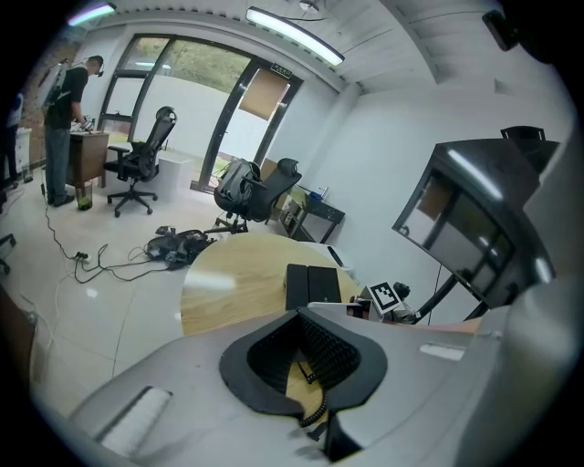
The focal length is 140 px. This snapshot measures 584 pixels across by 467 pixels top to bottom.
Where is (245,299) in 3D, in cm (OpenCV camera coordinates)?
(-9.7, 13.2, 25.3)

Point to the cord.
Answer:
[320, 415]

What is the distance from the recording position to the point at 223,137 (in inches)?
69.75

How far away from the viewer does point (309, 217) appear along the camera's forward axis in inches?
71.99

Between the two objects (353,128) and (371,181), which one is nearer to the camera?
(371,181)

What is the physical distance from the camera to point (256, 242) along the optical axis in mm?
458

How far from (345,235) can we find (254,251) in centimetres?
112.9

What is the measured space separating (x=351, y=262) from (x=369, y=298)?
1.041 m

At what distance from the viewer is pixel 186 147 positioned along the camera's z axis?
1642 millimetres

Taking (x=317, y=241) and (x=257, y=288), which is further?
(x=317, y=241)

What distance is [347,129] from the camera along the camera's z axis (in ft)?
5.200

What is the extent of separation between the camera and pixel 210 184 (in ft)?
6.937

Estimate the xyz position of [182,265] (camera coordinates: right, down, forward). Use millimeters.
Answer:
(-838, 239, 858)

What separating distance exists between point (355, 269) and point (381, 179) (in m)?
0.858

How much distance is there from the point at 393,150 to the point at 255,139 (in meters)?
1.988

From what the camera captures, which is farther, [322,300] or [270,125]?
[270,125]

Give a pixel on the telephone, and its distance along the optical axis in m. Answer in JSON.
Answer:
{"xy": [310, 285], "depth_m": 0.285}

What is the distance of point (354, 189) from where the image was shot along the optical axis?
52.77 inches

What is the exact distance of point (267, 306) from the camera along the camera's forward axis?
0.265 metres
